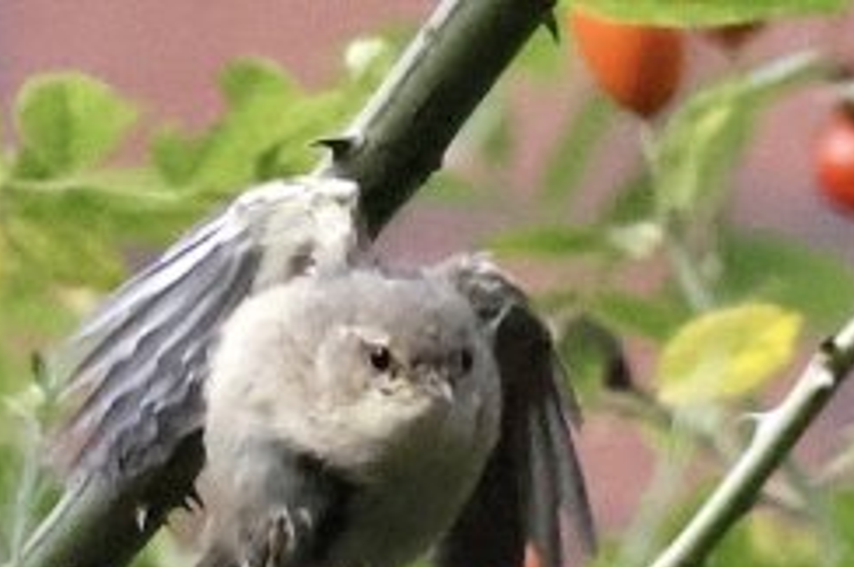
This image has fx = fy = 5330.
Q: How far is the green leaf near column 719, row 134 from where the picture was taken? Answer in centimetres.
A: 76.6 cm.
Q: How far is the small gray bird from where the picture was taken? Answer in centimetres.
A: 57.3 cm.
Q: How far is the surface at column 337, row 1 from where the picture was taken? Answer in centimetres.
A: 100.6 cm.
